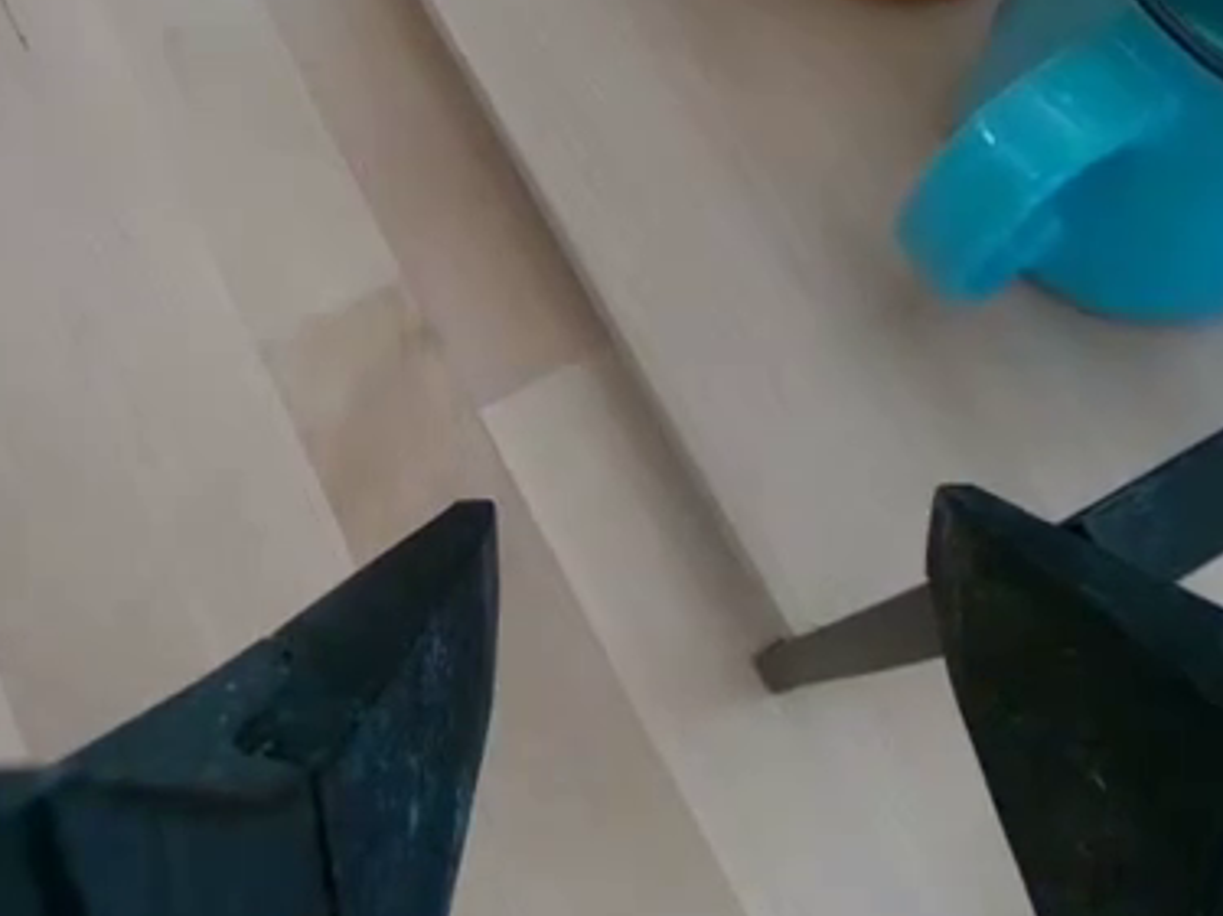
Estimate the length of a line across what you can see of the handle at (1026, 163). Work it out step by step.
Real size ~ 6.0 cm
Opposite edges: (927, 275), (1130, 49)
Size in the image = sqrt((1130 - 927)**2 + (275 - 49)**2) = 304 px
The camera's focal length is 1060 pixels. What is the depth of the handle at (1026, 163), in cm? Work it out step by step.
Depth = focal length * real size / size in the image = 1060 * 6.0 / 304 = 20.9 cm
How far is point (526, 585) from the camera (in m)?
0.286
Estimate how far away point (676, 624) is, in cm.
28.4
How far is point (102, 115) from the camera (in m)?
0.329
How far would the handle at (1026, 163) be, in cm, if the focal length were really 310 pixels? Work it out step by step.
Depth = focal length * real size / size in the image = 310 * 6.0 / 304 = 6.1 cm
